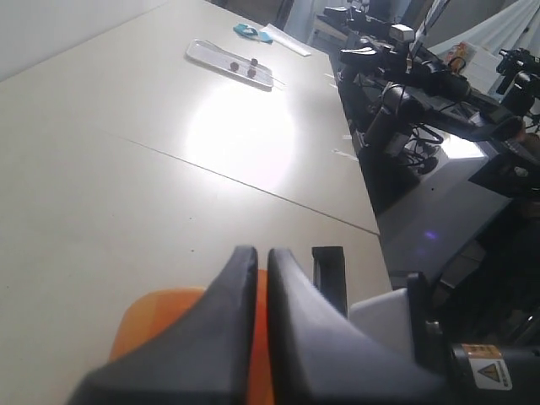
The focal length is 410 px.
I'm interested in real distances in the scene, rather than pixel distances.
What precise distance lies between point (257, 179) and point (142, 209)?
274 mm

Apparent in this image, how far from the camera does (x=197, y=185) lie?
0.729 m

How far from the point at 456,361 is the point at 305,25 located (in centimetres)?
302.9

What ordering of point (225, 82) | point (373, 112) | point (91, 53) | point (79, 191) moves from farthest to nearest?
point (373, 112) > point (225, 82) > point (91, 53) > point (79, 191)

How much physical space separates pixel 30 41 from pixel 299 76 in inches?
39.60

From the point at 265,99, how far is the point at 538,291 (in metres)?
1.202

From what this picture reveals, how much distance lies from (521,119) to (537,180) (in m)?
0.273

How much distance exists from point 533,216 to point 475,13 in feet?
8.050

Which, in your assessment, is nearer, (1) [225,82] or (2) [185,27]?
(1) [225,82]

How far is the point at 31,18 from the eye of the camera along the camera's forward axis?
79.3 centimetres

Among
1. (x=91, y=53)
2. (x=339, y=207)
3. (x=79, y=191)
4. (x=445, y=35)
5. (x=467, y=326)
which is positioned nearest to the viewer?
(x=79, y=191)

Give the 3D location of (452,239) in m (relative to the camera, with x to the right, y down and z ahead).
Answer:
(0.681, 0.203, 1.543)

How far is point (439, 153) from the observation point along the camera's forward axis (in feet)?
4.672

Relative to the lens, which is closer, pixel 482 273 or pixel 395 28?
pixel 395 28

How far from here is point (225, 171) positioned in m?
0.803

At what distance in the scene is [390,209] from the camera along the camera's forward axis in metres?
1.524

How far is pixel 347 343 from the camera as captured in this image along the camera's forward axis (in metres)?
0.073

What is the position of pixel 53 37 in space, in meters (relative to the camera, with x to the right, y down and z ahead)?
(-0.455, -0.312, 0.893)

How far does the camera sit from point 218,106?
3.456ft

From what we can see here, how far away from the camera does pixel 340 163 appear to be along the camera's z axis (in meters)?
1.067

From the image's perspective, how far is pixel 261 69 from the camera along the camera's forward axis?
1454 millimetres

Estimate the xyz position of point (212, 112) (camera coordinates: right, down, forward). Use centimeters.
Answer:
(-13.5, -17.3, 100.8)

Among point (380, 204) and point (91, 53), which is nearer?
point (91, 53)
